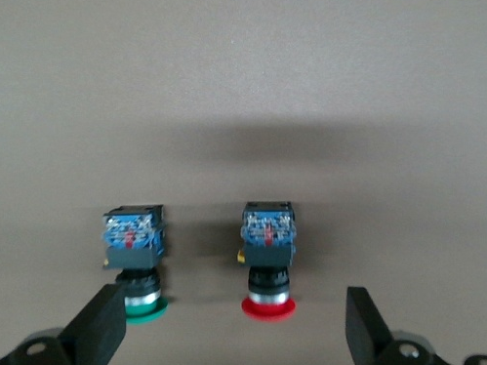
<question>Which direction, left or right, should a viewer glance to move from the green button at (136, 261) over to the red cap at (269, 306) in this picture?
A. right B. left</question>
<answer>A</answer>
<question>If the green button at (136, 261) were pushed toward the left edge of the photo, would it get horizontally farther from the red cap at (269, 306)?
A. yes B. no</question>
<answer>A</answer>
